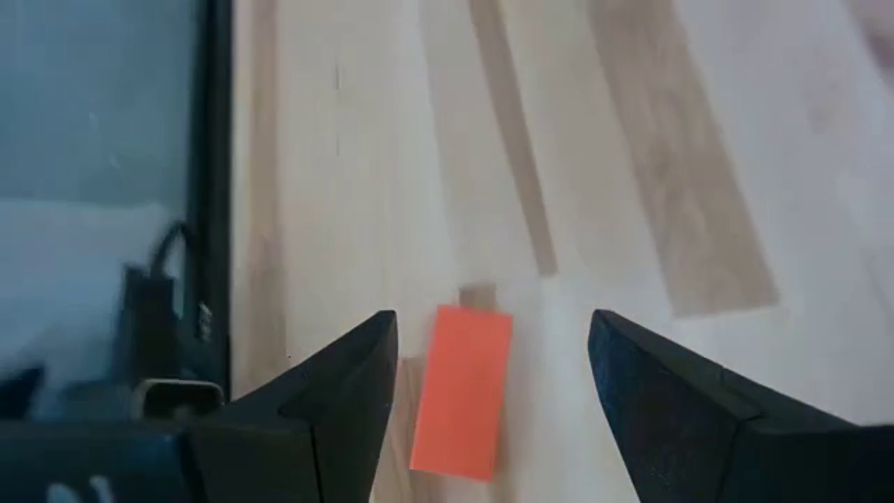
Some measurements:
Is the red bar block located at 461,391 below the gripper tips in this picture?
yes
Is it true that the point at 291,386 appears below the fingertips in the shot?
yes
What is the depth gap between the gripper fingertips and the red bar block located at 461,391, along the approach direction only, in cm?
4.2
